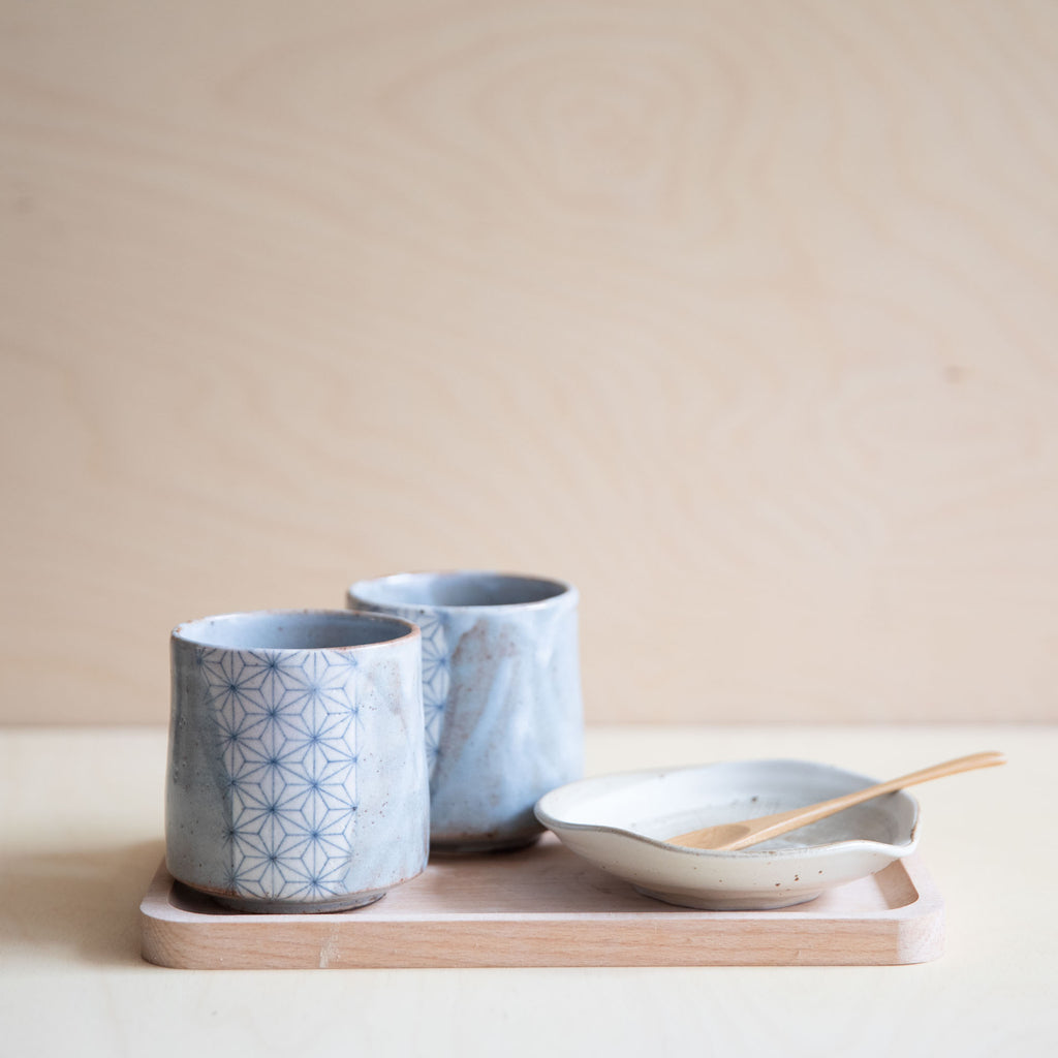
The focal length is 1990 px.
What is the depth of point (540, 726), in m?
0.666
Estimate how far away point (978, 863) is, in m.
0.691
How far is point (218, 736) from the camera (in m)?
0.578
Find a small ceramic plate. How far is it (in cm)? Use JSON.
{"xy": [730, 796], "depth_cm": 68.4}
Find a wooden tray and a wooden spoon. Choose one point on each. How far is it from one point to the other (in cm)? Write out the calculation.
Wooden tray: at (546, 923), depth ≈ 58.2 cm
Wooden spoon: at (821, 808), depth ≈ 64.5 cm
Offset across the image ≈ 9.3 cm
Depth offset = 64.5 - 58.2 = 6.3 cm
Straight-line distance = sqrt(offset across the image^2 + depth offset^2) = sqrt(9.3^2 + 6.3^2) = 11.2 cm
